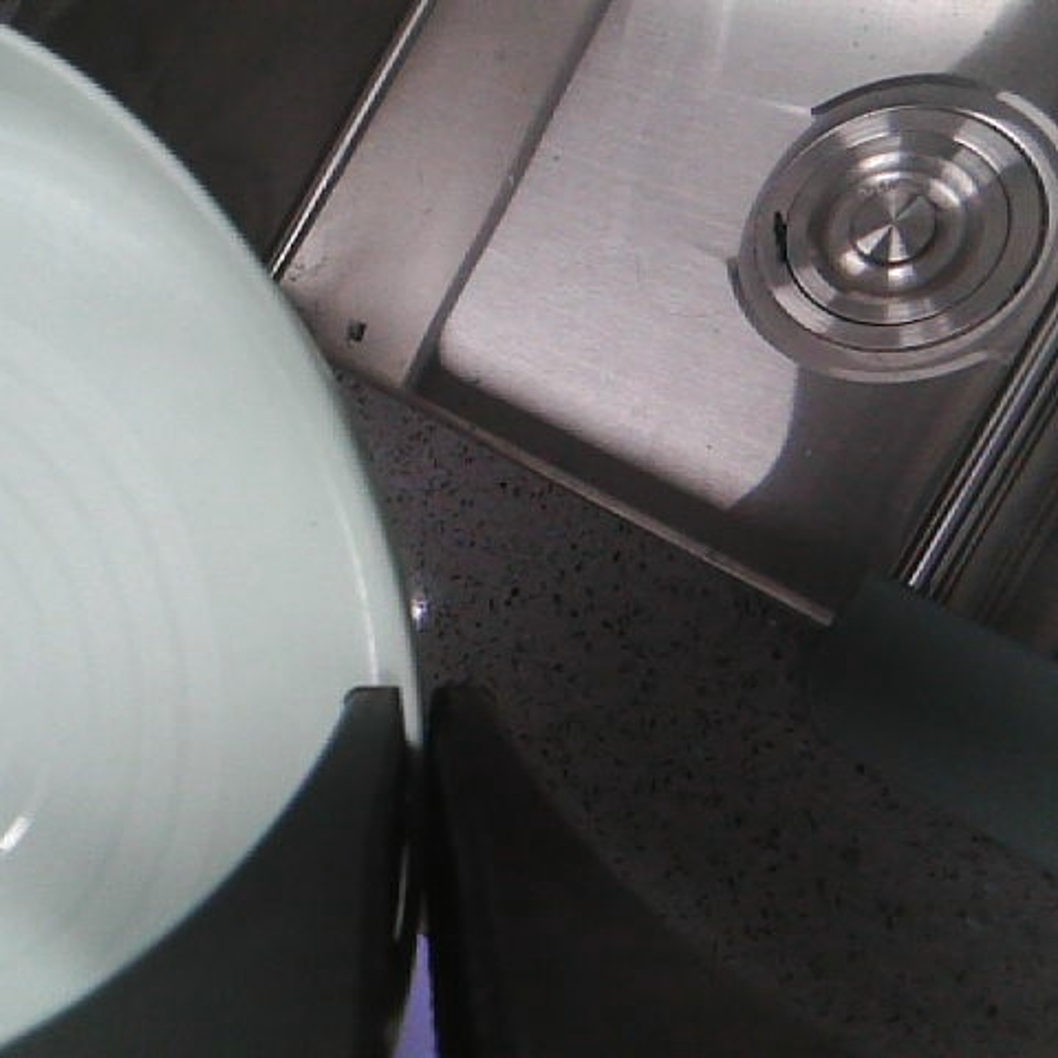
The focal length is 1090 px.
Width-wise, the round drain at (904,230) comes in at 12.0 centimetres.
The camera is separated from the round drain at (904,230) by 47.0 centimetres.
